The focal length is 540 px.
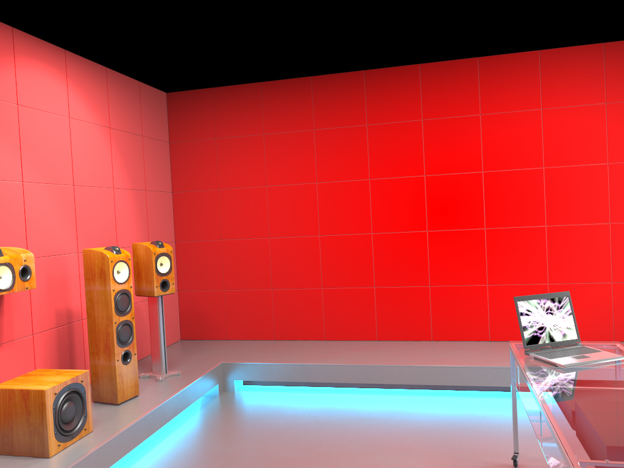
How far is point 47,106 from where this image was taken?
377 centimetres

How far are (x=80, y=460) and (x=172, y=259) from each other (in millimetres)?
1741

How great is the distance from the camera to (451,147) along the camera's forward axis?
480 centimetres

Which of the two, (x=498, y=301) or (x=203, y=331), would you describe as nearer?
(x=498, y=301)

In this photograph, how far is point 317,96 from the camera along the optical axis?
5062mm

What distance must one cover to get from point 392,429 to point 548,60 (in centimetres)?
329

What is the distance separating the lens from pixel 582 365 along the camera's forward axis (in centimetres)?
245

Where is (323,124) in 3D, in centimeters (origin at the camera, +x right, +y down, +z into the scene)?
(11, -103, 506)

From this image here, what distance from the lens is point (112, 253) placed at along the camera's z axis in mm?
3598

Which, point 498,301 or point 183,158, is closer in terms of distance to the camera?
point 498,301

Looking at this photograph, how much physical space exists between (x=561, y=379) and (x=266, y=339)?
3.38m

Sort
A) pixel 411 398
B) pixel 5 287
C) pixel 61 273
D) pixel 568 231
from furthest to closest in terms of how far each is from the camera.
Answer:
pixel 568 231 > pixel 411 398 > pixel 61 273 > pixel 5 287

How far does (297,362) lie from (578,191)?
2766 mm

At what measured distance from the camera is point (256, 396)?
439 cm

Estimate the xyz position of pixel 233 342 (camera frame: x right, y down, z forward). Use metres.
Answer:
(-0.77, 1.06, 5.28)

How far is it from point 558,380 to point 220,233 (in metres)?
3.69

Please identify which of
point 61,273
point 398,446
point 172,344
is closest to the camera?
point 398,446

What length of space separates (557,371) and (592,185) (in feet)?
8.85

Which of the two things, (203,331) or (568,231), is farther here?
(203,331)

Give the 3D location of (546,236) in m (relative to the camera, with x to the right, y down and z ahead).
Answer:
(2.01, 0.02, 4.64)

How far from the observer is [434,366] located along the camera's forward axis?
4120mm

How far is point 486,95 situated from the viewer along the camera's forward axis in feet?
15.5

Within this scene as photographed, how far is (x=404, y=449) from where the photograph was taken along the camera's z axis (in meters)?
3.26
